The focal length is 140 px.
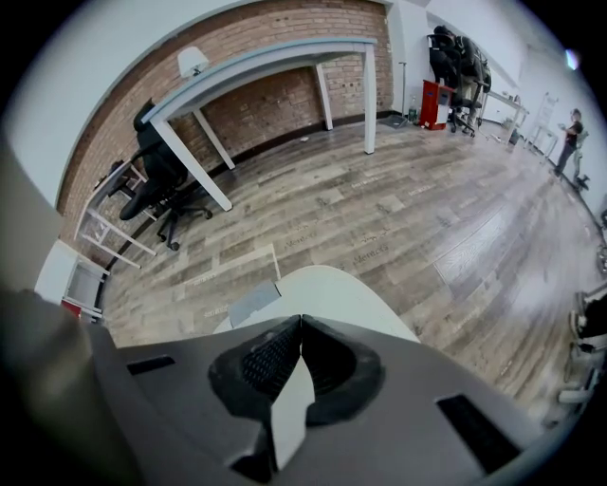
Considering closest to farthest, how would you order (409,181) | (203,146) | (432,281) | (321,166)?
(432,281), (409,181), (321,166), (203,146)

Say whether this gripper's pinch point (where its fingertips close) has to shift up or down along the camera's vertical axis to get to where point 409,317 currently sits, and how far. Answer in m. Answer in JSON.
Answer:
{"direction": "down", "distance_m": 0.194}

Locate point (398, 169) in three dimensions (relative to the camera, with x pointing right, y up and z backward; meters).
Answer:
(0.627, 0.498, -0.761)

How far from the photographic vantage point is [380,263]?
52.5 cm

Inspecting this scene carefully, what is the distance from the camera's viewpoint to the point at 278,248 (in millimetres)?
677

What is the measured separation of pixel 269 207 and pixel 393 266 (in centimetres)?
71.5

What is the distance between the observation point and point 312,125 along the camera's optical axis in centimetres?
125.1

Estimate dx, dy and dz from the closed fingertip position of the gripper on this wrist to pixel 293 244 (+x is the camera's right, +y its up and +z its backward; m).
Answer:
(-0.031, 0.062, -0.560)

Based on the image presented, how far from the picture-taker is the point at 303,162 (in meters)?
1.019

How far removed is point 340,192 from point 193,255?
1.004 m

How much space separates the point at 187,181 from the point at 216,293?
1380mm

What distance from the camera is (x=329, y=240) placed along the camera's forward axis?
2.068 ft

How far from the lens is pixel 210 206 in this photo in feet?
3.467

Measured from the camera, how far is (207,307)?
1.997 ft

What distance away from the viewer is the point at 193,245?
2.848ft

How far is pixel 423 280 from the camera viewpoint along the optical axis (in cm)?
44.5

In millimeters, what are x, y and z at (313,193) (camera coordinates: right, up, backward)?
(69, 313, -812)

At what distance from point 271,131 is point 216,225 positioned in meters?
1.086

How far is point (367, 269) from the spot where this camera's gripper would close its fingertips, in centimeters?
49.8

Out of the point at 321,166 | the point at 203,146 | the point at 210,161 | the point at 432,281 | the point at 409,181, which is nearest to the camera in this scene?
the point at 432,281

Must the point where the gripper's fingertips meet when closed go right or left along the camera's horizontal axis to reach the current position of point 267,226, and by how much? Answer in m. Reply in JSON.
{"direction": "left", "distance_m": 0.177}

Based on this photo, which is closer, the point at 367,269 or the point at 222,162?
the point at 367,269

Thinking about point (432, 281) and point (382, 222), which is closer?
point (432, 281)

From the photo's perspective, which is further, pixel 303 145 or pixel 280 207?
pixel 303 145

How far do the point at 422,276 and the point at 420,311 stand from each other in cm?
13.5

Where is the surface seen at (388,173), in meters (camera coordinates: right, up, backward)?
(0.542, 0.458, -0.763)

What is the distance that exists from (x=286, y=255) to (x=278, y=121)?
53.72 inches
